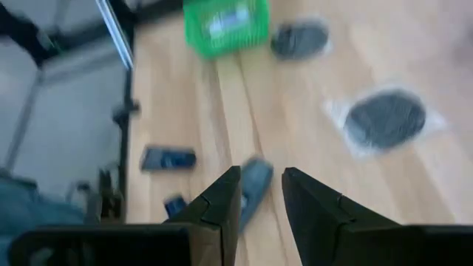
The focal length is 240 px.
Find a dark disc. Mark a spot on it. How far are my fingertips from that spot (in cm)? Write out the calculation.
Where the fingertips would meet: pixel (260, 175), depth: about 10.9 cm
Dark disc: pixel (385, 120), depth: about 31.9 cm
Ahead = object depth - fingertip depth = 31.9 - 10.9 = 21.0 cm
Right of the fingertips: about 18.8 cm
Down from the fingertips: about -3.7 cm
Distance = sqrt(ahead^2 + right^2 + down^2) = sqrt(21.0^2 + 18.8^2 + (-3.7)^2) = 28.4 cm
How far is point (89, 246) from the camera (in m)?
0.04
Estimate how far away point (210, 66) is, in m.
0.45
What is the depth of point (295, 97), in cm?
37.5
